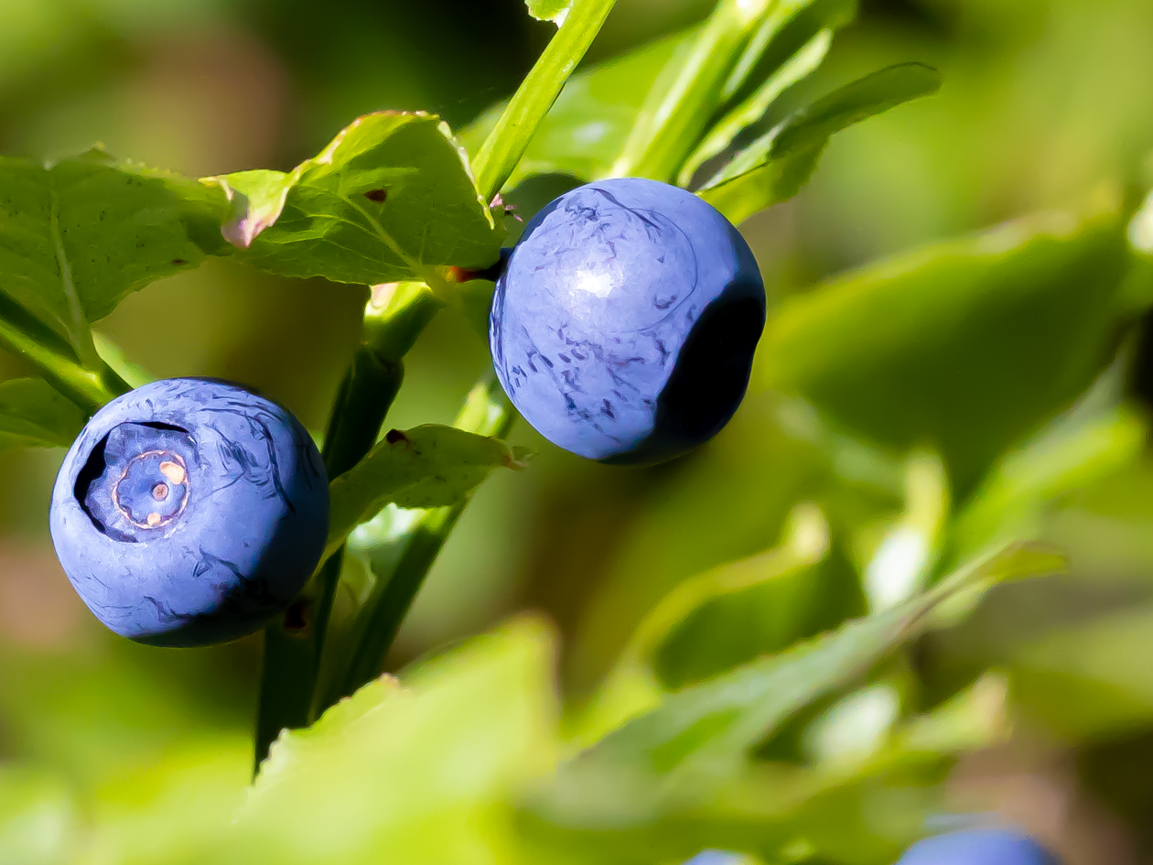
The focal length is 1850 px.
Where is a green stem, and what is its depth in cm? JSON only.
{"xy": [339, 452], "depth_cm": 5.1}
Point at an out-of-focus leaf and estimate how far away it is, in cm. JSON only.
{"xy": [729, 728], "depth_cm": 4.6}
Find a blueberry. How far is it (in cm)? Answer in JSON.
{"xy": [628, 322], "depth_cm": 4.9}
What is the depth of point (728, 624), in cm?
7.3
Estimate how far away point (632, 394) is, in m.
0.05
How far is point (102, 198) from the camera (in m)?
0.04
